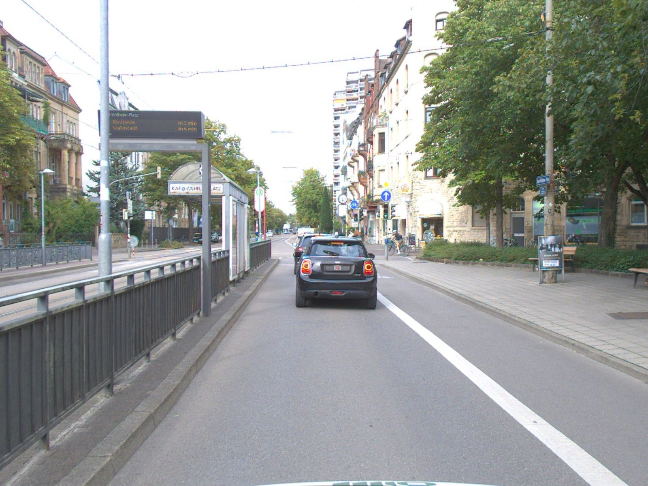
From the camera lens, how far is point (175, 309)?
27.4 ft

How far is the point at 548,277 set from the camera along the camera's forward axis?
1771 cm

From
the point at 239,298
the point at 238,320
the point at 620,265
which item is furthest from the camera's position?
the point at 620,265

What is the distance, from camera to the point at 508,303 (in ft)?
45.0

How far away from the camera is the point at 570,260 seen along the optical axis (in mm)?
21037

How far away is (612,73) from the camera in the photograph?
11289mm

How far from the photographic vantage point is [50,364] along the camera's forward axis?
13.7 feet

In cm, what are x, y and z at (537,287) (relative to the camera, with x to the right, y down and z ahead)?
(542, 108, 1640)

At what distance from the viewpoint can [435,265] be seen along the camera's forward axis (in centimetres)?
2781

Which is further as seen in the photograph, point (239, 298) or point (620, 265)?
point (620, 265)

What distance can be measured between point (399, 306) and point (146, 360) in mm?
7990

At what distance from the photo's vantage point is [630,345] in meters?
8.38

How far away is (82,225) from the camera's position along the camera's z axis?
5517 cm

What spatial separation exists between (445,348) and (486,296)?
21.9ft

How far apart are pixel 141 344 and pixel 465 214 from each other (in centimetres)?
4264

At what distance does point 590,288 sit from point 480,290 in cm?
268

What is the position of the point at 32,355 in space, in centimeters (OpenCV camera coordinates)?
(-171, 63, 392)

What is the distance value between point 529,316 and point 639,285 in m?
5.74

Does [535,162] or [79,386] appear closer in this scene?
[79,386]

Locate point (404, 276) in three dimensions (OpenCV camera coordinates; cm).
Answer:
(293, 117, 2371)

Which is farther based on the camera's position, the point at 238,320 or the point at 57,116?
the point at 57,116

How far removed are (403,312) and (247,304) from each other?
10.4 feet

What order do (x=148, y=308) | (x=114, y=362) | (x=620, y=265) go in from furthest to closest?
1. (x=620, y=265)
2. (x=148, y=308)
3. (x=114, y=362)
